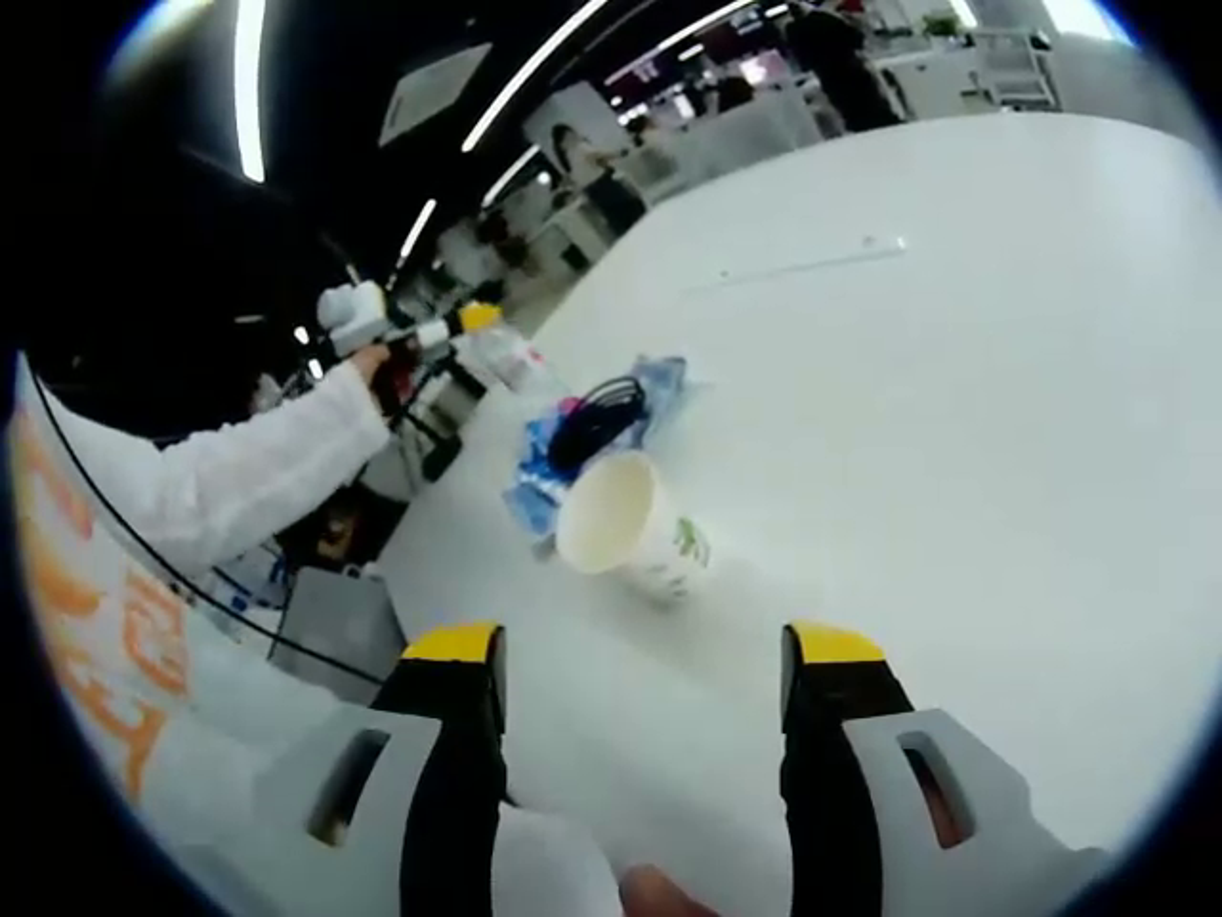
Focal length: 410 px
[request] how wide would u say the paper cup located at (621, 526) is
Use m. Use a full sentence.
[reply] Width-wise, the paper cup located at (621, 526) comes in at 0.052 meters.
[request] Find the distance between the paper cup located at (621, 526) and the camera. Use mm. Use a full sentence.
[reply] The paper cup located at (621, 526) lies at roughly 222 millimeters from the camera.
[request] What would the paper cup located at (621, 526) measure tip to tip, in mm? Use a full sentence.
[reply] The actual length of the paper cup located at (621, 526) is close to 90 millimeters.
